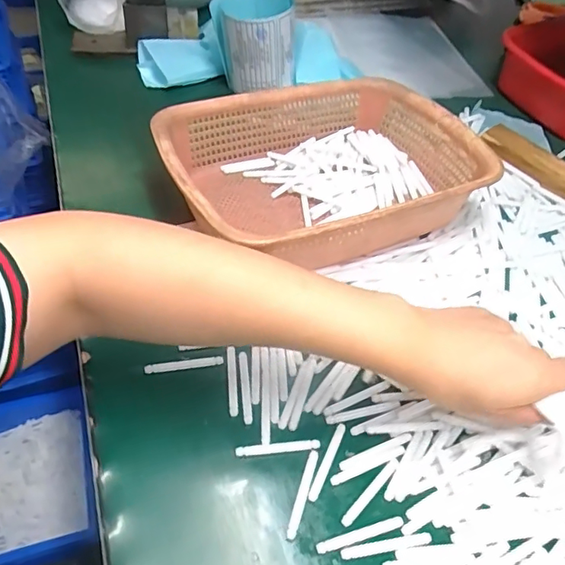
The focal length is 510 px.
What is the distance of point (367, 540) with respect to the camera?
1.046ft

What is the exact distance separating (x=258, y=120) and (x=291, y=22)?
149 mm

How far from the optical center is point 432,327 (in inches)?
11.75

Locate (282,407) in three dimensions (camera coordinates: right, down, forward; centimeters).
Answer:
(0.0, 9.1, 37.2)

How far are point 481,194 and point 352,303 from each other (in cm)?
32.4

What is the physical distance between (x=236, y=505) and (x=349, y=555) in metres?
0.08

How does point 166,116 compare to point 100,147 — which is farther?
point 100,147

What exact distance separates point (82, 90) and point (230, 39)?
0.705 feet

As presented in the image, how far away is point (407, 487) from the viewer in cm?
34.2

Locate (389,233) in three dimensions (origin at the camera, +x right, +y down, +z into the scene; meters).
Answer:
(0.094, -0.043, 0.448)

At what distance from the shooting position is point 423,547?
12.54 inches

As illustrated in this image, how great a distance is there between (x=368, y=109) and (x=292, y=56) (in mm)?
127

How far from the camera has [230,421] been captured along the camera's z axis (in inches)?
14.32

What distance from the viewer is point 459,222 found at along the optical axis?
1.672 ft

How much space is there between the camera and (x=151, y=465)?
0.34 m

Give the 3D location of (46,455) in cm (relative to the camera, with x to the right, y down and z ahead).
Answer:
(-46.0, 33.8, 99.9)

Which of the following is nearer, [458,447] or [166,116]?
[458,447]

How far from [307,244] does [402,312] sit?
0.13 metres

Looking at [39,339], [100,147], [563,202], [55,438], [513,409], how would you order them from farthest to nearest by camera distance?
[55,438]
[100,147]
[563,202]
[513,409]
[39,339]

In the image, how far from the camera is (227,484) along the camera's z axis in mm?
336

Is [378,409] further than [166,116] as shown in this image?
No

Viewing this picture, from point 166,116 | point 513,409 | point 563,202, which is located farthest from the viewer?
point 563,202

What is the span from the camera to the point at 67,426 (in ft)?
3.42
